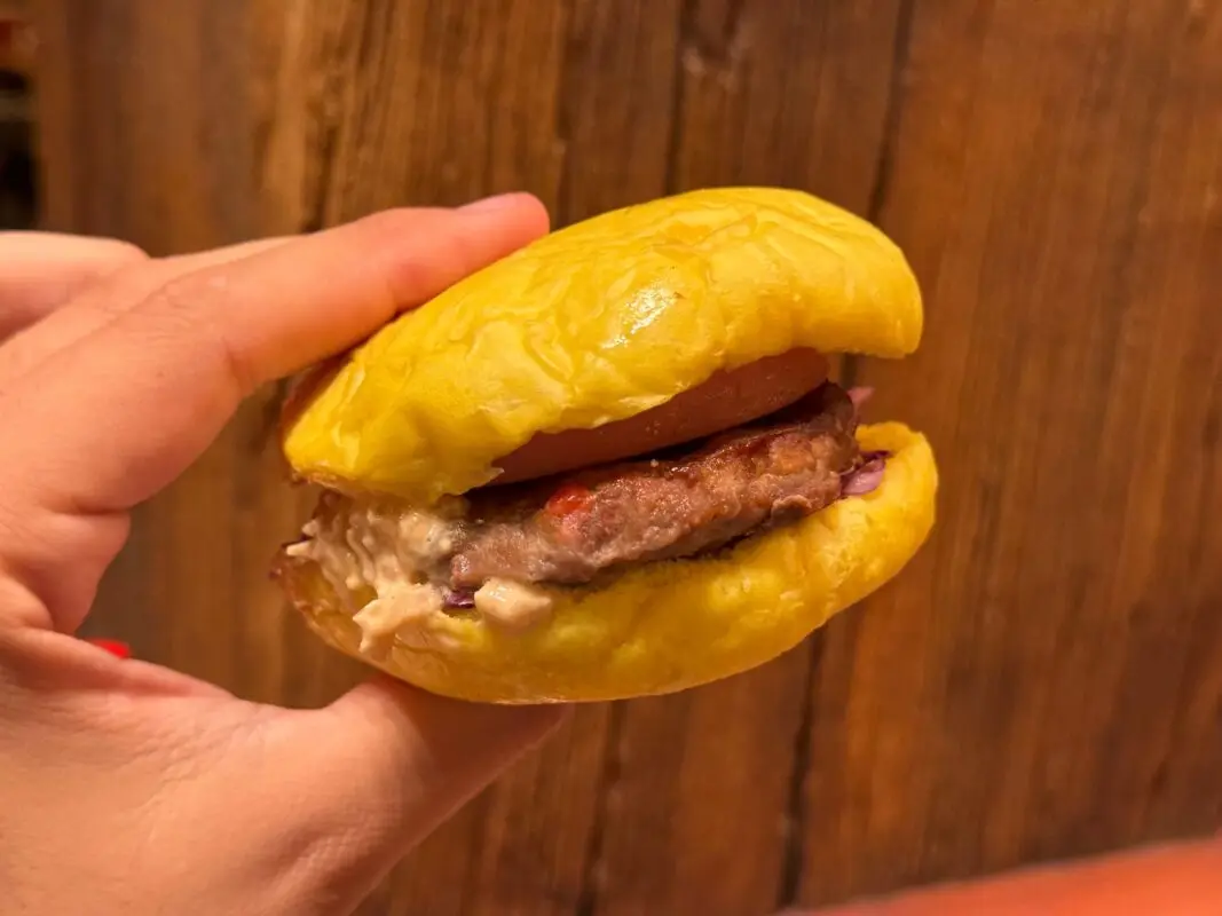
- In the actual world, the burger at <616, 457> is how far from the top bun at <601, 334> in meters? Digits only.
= 0.023
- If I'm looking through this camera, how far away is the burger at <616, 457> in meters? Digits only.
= 0.206
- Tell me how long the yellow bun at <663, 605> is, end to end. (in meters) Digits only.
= 0.075
